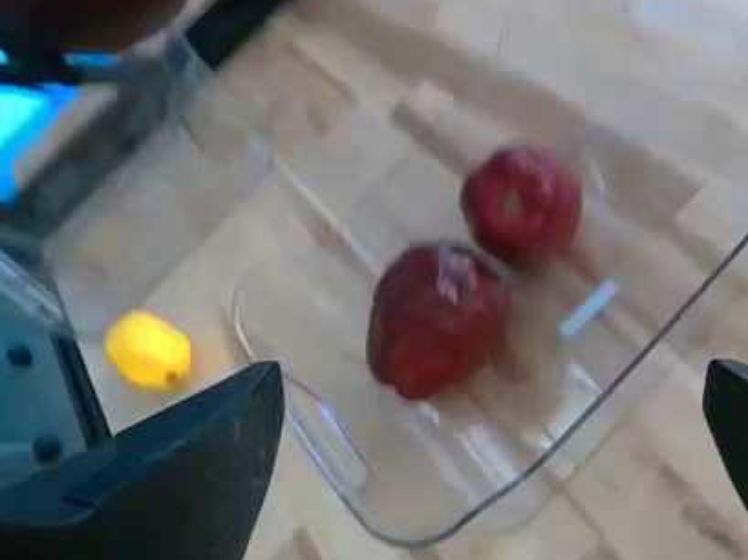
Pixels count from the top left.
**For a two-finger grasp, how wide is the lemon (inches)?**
~2.4 inches

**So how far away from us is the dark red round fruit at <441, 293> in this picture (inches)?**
~11.7 inches

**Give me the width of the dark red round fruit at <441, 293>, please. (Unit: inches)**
~2.7 inches

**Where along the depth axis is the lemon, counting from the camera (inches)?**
~16.2 inches

